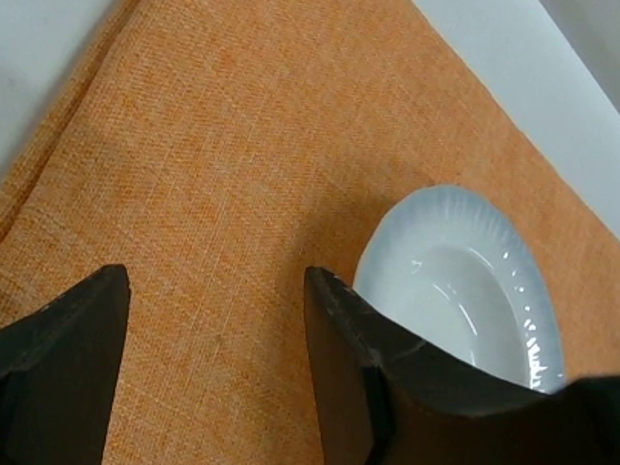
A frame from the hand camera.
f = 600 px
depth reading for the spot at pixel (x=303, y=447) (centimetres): 25.4
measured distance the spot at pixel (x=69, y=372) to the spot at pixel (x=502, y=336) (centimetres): 28.8
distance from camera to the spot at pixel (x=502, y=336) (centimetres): 34.2
